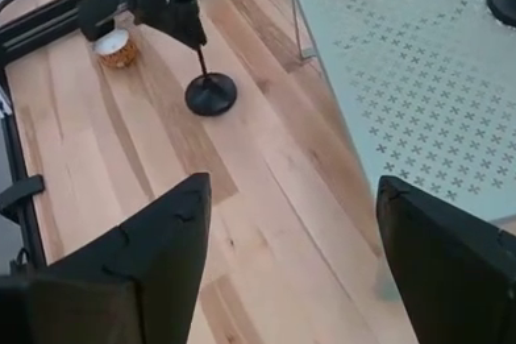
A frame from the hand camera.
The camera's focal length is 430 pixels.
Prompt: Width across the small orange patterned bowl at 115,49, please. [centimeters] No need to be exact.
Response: 5 centimeters wide.

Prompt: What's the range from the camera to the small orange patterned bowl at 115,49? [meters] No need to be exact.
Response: 0.61 meters.

